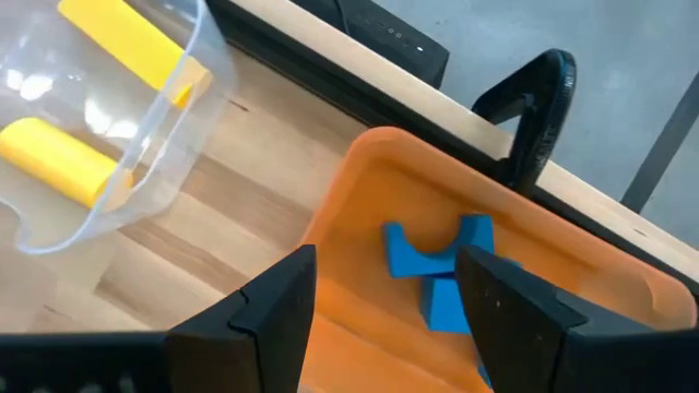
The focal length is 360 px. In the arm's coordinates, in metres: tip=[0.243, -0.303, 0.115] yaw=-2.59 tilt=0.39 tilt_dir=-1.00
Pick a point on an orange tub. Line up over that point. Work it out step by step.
Orange tub: pixel (360, 272)
Spot straight below the gripper: (373, 232)
Gap right in the image ≈ -0.007 m
Gap up in the image ≈ -0.027 m
Image right, in the arm's axes = (cos(yaw), sin(yaw)) = (cos(-2.59), sin(-2.59)) = (-0.852, -0.524)
Image up, in the arm's axes = (-sin(yaw), cos(yaw)) = (0.524, -0.852)
Move = gap right * image right + gap up * image up = -0.007 * (-0.852, -0.524) + (-0.027) * (0.524, -0.852) = (-0.008, 0.027) m
Target = tip + move = (0.243, -0.303) + (-0.008, 0.027) = (0.235, -0.276) m
Distance to move = sqrt((-0.008)^2 + 0.027^2) = 0.028 m
Lined up before the move (within 0.02 m)? 0.028 >= 0.02, so no
